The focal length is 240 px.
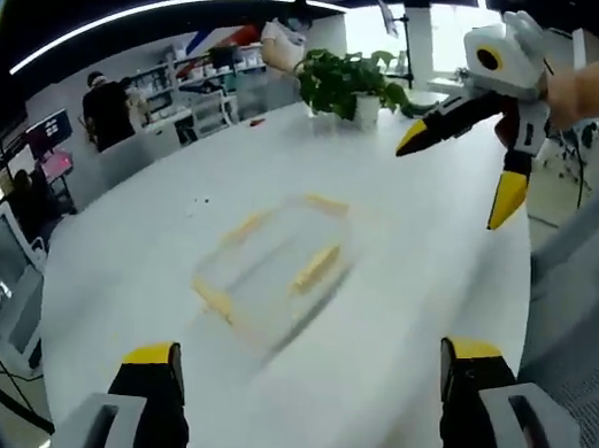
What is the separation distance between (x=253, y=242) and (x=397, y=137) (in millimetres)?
547

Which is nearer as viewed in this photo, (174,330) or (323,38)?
(174,330)

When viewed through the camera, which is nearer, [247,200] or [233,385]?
[233,385]

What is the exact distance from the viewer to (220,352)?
0.752 ft

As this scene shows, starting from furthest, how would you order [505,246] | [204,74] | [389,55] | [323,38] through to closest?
1. [323,38]
2. [204,74]
3. [389,55]
4. [505,246]

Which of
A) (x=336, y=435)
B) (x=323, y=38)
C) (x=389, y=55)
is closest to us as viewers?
(x=336, y=435)

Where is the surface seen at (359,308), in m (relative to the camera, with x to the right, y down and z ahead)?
(0.065, 0.092, 0.251)

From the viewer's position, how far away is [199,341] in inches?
9.50

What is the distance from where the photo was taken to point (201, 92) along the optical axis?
403.8 centimetres

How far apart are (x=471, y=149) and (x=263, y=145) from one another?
0.638 meters

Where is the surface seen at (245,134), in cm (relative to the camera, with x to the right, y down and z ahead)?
(-21.4, -34.9, 90.0)

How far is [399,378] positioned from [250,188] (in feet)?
1.447

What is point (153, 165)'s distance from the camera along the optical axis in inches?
33.73

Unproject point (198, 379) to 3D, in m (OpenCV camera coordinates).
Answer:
(-0.109, 0.162, 0.203)

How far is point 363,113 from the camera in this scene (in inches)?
27.38

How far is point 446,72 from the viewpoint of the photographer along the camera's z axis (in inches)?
138.73

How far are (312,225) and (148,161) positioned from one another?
0.886 meters

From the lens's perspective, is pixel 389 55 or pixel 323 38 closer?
pixel 389 55

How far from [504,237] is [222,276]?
43.2 centimetres

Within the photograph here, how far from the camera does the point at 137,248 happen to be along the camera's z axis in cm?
40.8

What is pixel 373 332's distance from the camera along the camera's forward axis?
0.737 ft

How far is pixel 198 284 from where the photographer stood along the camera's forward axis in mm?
215

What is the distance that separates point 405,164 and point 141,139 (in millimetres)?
1022
